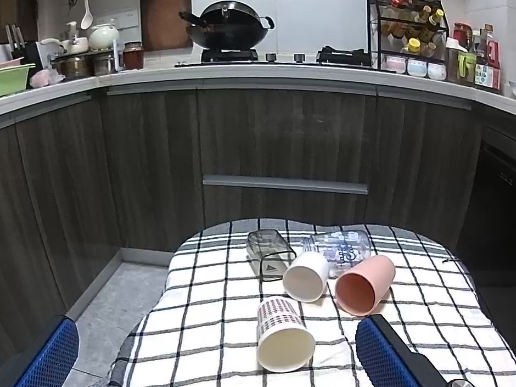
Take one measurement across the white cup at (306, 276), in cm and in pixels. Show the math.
Actual span: about 6.8 cm
Opposite edges: (291, 264), (325, 291)
Span in the image = sqrt((325 - 291)^2 + (291 - 264)^2) = 43 px
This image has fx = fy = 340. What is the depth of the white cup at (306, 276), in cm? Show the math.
Distance = focal length * actual span / span in the image = 340 * 6.8 / 43 = 53.8 cm
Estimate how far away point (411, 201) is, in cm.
104.9
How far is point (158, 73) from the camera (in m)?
1.037
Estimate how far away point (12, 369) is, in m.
0.074
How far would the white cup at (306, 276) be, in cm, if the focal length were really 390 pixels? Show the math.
Distance = focal length * actual span / span in the image = 390 * 6.8 / 43 = 61.7 cm
